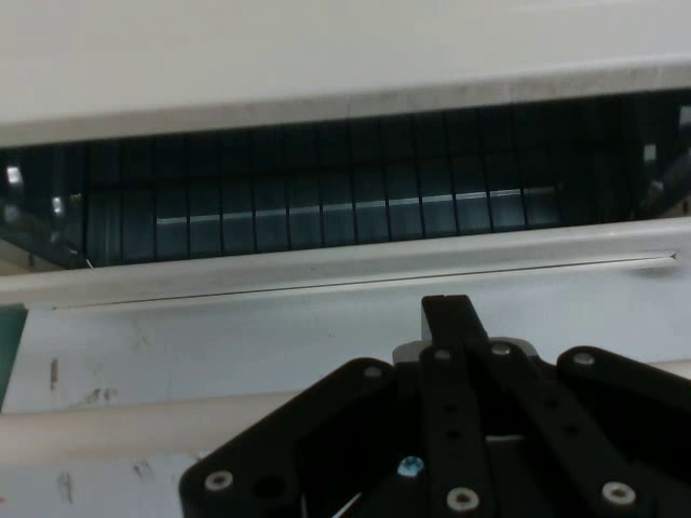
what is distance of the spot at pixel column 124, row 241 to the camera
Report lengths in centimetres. 49.9cm or so.
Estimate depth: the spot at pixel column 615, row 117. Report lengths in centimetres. Approximately 45.9cm.
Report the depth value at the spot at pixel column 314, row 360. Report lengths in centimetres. Looks like 49.8cm.
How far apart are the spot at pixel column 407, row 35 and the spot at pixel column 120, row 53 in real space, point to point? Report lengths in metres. They're about 0.086m apart.
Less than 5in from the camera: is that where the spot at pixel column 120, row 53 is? No.
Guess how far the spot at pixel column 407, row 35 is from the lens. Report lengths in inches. Roughly 7.6in from the viewpoint.
